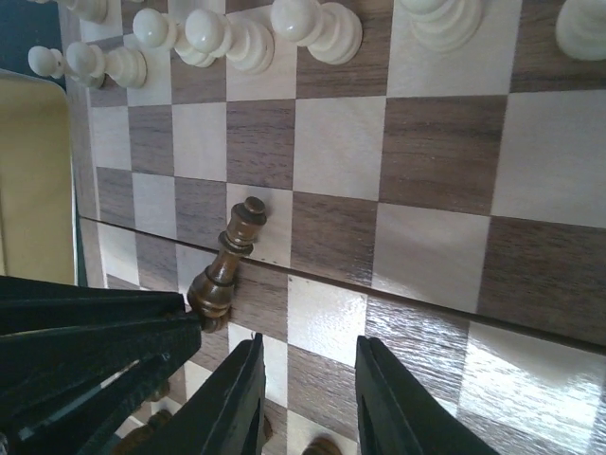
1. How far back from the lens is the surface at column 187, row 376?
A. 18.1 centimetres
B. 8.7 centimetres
A. 18.1 centimetres
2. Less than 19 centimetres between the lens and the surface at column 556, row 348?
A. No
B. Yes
B. Yes
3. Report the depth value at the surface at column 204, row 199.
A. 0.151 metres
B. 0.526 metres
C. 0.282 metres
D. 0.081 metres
A. 0.151 metres
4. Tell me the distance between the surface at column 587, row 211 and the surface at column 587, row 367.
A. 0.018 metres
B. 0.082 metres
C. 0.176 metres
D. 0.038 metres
D. 0.038 metres
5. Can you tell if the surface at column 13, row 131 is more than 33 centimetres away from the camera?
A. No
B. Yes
A. No
